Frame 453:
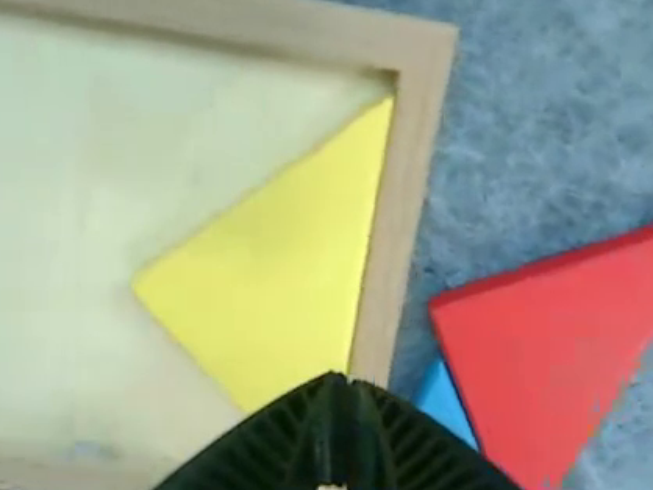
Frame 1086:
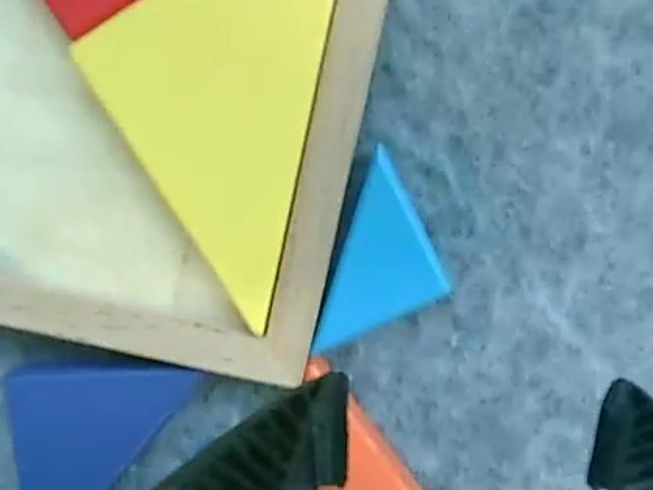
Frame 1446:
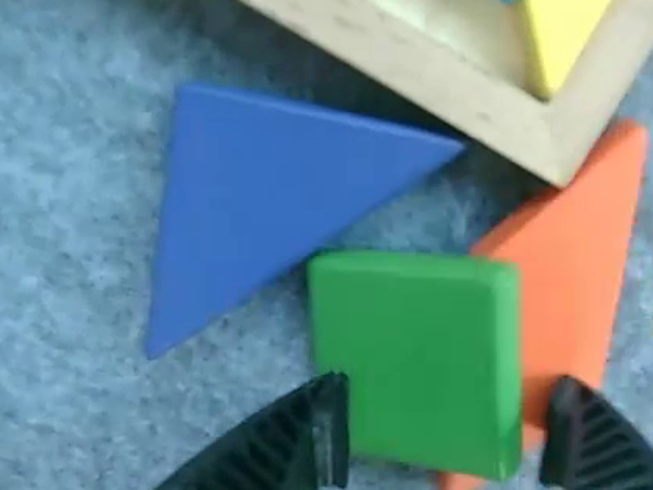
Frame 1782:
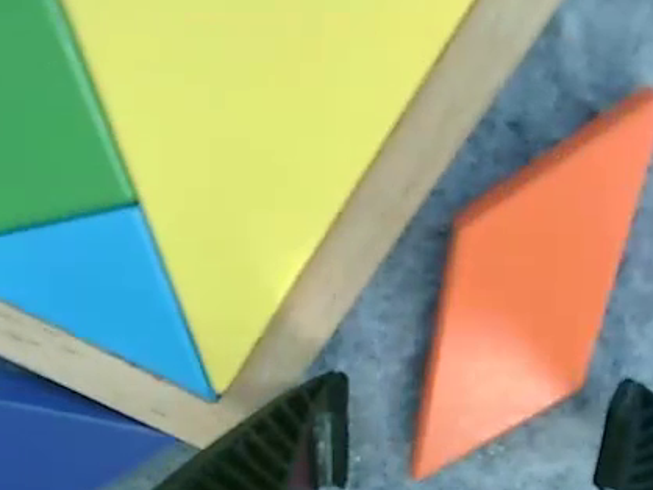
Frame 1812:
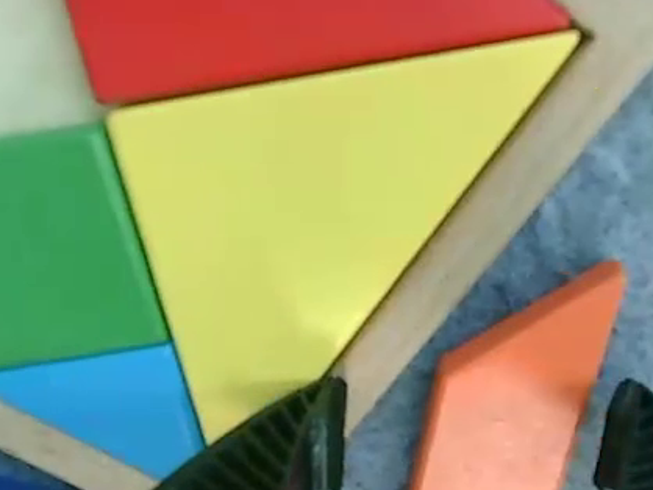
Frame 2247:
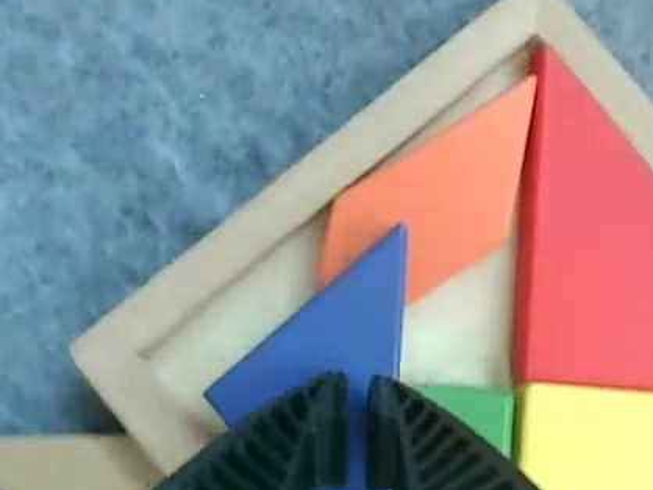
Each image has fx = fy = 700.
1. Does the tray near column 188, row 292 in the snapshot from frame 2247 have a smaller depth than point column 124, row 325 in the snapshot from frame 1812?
nope
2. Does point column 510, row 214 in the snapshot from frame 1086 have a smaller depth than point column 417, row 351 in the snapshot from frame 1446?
nope
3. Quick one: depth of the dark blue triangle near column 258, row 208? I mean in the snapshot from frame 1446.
0.11 meters
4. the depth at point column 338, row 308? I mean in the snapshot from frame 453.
0.16 meters
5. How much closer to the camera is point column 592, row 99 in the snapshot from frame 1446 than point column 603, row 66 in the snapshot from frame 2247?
0.04 meters
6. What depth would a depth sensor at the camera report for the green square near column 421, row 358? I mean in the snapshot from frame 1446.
0.11 meters
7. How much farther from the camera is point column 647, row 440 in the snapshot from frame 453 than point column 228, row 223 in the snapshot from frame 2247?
0.03 meters
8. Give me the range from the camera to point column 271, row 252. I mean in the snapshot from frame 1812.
0.11 meters
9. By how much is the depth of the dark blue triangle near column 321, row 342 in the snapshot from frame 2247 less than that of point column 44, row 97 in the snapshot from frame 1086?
0.03 meters
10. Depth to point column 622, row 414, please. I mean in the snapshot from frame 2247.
0.13 meters
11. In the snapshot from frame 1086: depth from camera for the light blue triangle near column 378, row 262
0.15 meters
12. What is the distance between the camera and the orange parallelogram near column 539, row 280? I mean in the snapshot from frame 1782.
0.11 meters
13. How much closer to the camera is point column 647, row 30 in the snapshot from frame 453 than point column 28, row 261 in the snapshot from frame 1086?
0.02 meters
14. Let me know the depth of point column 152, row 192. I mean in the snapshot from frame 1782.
0.10 meters
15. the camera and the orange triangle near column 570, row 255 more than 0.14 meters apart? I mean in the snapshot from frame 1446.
nope
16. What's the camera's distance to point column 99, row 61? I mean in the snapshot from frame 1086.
0.15 meters
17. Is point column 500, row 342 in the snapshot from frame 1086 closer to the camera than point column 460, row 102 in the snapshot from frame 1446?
nope
